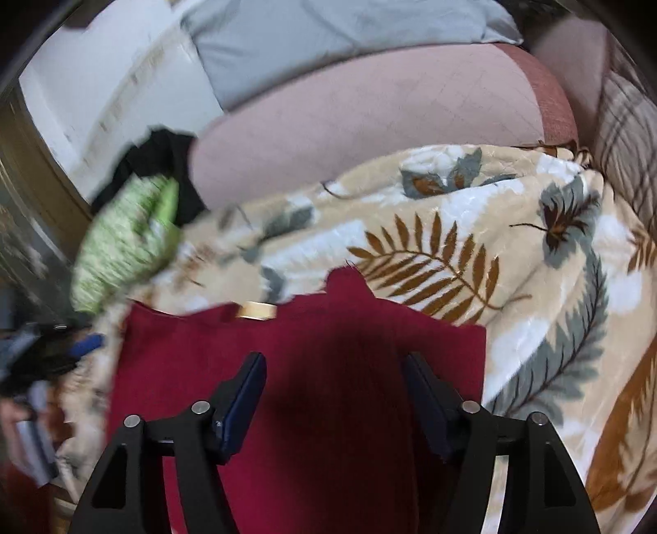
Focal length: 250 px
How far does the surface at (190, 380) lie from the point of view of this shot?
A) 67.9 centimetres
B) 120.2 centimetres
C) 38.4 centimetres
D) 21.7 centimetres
D

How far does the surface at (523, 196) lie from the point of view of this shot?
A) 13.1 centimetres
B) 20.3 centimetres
B

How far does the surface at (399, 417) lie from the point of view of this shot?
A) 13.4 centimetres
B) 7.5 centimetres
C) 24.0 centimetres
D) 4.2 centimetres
A

